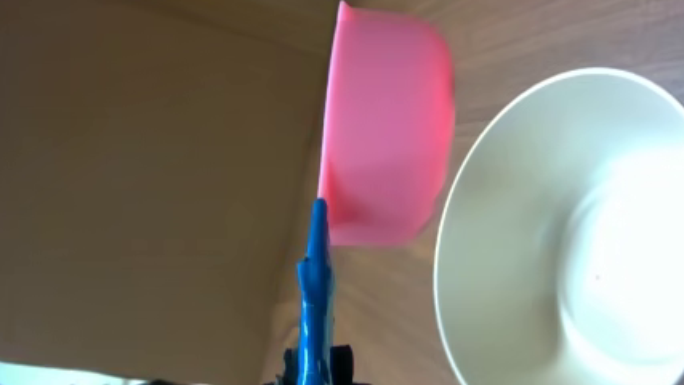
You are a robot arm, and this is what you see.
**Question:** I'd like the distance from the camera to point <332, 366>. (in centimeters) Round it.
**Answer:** 8

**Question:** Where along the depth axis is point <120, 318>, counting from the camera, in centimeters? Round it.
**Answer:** 95

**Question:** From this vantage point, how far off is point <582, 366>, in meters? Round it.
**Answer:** 0.28

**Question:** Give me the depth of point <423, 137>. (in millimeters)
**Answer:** 135

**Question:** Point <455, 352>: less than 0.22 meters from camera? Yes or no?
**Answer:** no

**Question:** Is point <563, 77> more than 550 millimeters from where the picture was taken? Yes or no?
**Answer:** no

